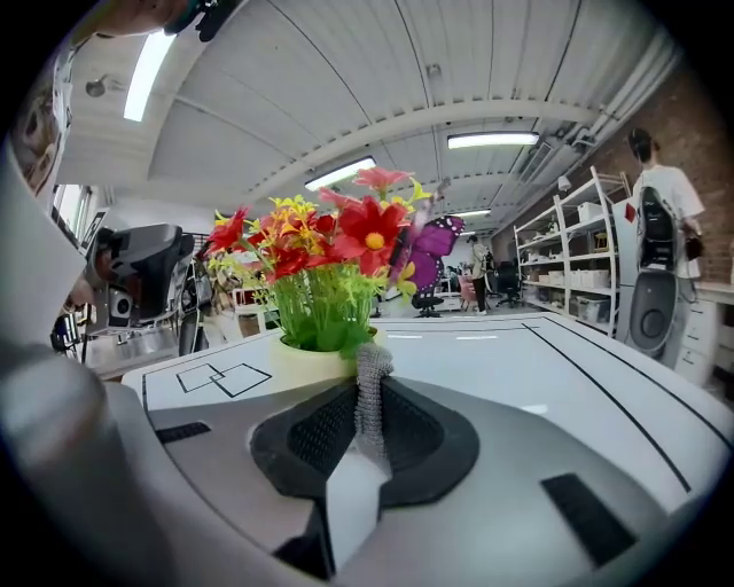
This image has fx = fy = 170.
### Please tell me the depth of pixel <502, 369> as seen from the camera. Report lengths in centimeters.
18 centimetres

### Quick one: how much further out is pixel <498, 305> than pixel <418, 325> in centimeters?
340 centimetres

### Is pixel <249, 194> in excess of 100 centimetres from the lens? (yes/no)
yes

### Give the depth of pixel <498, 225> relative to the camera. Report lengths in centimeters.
475 centimetres

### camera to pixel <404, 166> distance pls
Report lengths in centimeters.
277 centimetres

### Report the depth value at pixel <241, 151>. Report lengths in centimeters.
173 centimetres

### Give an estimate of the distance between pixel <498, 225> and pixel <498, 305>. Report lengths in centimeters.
288 centimetres

